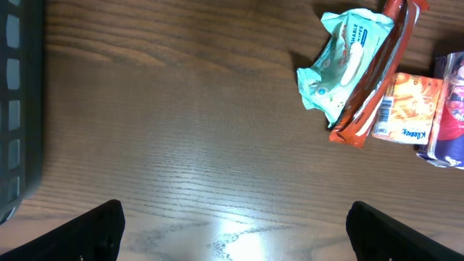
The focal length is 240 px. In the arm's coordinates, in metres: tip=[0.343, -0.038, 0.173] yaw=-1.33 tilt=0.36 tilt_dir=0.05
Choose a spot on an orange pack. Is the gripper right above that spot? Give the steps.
Orange pack: at (408, 105)
Going straight down, the gripper lands at: (222, 143)
Gap right in the picture ≈ 0.199 m
Gap up in the picture ≈ 0.047 m
Picture right, in the arm's axes = (cos(yaw), sin(yaw)) = (cos(-1.33), sin(-1.33)) = (0.238, -0.971)
Picture up, in the arm's axes = (-sin(yaw), cos(yaw)) = (0.971, 0.238)
Move = gap right × picture right + gap up × picture up = 0.199 × (0.238, -0.971) + 0.047 × (0.971, 0.238) = (0.093, -0.182) m
Target = tip + move = (0.343, -0.038) + (0.093, -0.182) = (0.436, -0.220) m
Distance to move = √(0.093² + (-0.182)²) = 0.204 m
Lined up (within 0.02 m)? 0.204 ≥ 0.02, so no
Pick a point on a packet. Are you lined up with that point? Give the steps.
Packet: at (358, 28)
Going straight down, the gripper lands at: (222, 143)
Gap right in the picture ≈ 0.130 m
Gap up in the picture ≈ 0.120 m
Picture right, in the arm's axes = (cos(yaw), sin(yaw)) = (cos(-1.33), sin(-1.33)) = (0.238, -0.971)
Picture up, in the arm's axes = (-sin(yaw), cos(yaw)) = (0.971, 0.238)
Move = gap right × picture right + gap up × picture up = 0.130 × (0.238, -0.971) + 0.120 × (0.971, 0.238) = (0.147, -0.098) m
Target = tip + move = (0.343, -0.038) + (0.147, -0.098) = (0.490, -0.136) m
Distance to move = √(0.147² + (-0.098)²) = 0.177 m
Lined up (within 0.02 m)? 0.177 ≥ 0.02, so no
